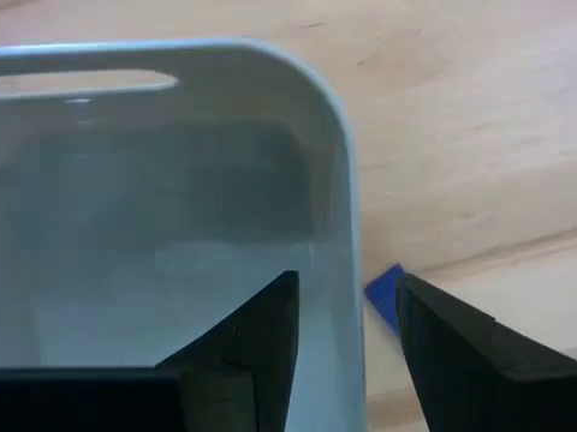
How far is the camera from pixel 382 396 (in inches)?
6.92

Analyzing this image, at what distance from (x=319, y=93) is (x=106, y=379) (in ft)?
0.444

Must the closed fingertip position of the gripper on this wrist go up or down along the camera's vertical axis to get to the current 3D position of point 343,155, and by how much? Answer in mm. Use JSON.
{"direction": "up", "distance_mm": 44}

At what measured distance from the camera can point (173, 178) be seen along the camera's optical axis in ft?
0.524

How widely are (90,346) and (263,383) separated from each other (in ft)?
0.456

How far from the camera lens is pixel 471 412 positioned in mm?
63

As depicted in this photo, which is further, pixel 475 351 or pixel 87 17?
pixel 87 17

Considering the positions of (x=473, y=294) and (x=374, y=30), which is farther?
(x=473, y=294)

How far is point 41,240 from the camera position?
16.7 centimetres

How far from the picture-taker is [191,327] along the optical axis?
17.1 centimetres

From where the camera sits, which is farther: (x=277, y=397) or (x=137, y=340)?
(x=137, y=340)

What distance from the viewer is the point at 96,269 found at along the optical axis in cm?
16.7

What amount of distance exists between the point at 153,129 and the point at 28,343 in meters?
0.110

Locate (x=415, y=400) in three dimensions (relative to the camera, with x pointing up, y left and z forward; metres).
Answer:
(-0.086, -0.059, 0.176)

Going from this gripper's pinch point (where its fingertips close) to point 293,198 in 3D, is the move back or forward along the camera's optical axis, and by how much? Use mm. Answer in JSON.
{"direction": "forward", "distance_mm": 52}

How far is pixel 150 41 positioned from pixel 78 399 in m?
0.139

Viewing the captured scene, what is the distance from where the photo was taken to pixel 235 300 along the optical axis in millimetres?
168

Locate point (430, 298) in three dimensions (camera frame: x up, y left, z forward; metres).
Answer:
(-0.018, -0.032, 0.085)

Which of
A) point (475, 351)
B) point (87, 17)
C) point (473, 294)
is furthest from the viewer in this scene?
point (473, 294)

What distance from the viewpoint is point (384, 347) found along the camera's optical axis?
17.1cm

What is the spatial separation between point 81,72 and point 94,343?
0.113m

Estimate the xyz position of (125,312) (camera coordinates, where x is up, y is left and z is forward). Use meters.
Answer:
(-0.042, 0.070, 0.170)

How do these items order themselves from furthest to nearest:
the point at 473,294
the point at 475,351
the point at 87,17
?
the point at 473,294
the point at 87,17
the point at 475,351

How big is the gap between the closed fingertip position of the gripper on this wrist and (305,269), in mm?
58

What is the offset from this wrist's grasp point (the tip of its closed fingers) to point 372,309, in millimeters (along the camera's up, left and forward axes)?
(-21, -20, 59)

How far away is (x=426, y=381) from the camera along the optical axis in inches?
3.27

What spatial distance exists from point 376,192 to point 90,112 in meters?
0.117
